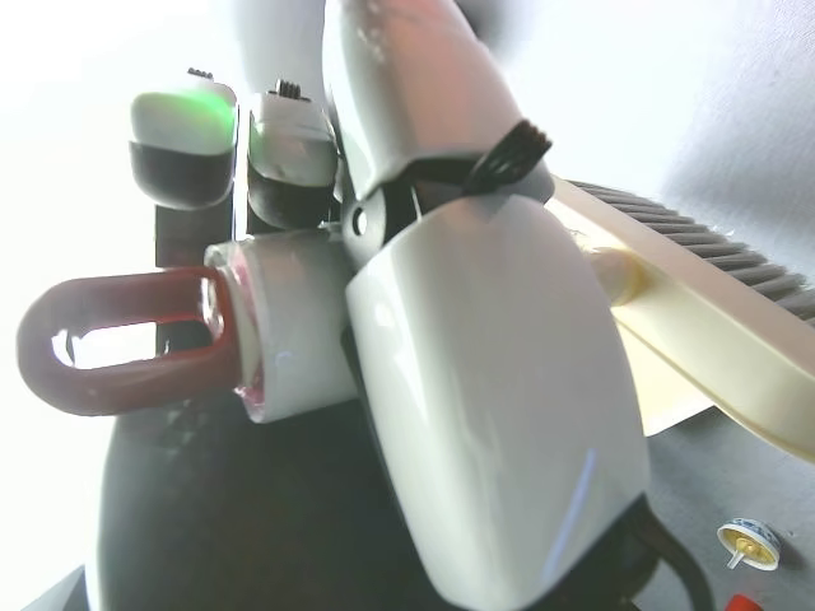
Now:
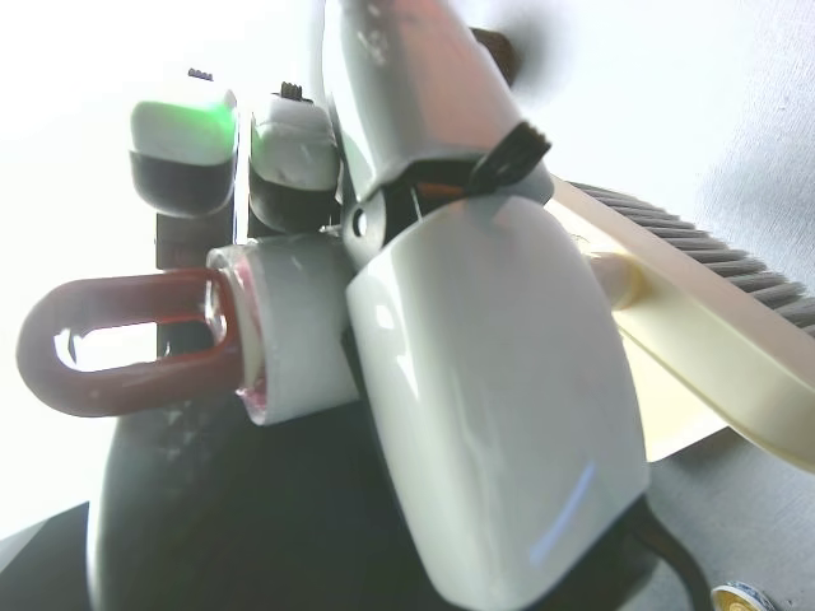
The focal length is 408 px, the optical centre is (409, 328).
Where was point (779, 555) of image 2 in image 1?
[779, 496]
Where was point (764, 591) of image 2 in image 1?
[767, 524]
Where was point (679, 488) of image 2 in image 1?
[682, 442]
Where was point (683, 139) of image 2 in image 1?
[663, 116]
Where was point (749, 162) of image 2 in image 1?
[736, 140]
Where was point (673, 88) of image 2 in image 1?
[648, 60]
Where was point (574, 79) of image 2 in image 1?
[538, 50]
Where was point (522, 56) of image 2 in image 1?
[479, 27]
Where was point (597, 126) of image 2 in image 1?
[569, 102]
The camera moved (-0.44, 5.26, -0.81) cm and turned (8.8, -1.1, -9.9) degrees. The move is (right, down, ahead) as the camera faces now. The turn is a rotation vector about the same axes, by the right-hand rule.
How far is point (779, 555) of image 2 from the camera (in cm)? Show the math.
Same point in image 1: (779, 496)
Lens distortion: too large to triangulate
Depth by eye: about 25.1 cm
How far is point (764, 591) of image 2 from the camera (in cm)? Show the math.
Same point in image 1: (767, 524)
Lens distortion: too large to triangulate
Depth by eye: about 26.8 cm
